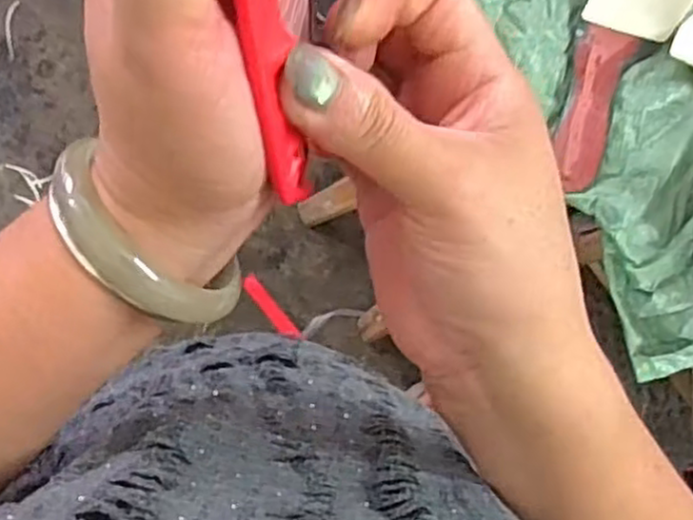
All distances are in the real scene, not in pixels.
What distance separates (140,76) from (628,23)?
65.9 centimetres

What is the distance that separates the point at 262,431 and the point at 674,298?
1.823ft

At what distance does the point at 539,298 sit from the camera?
0.702 ft

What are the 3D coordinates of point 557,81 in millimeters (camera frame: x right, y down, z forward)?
(199, -166, 728)

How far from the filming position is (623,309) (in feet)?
2.367

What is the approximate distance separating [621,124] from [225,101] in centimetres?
62.1

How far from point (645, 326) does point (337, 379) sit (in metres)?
0.484

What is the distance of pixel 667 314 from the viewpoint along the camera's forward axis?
0.719 metres

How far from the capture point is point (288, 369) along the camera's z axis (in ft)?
1.163

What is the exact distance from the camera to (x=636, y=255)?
2.327 feet

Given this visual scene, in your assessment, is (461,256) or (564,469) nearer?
(461,256)

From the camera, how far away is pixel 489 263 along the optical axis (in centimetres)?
20.5

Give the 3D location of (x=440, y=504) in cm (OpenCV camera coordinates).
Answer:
(3.1, 8.2, 23.7)

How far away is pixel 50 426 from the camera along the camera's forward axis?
0.835ft

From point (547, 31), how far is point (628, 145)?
13.3cm

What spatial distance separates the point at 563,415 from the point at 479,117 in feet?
0.315

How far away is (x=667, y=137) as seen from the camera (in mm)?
724

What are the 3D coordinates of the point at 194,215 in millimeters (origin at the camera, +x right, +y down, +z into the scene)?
(-42, -12, 202)

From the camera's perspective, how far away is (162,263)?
21.4cm
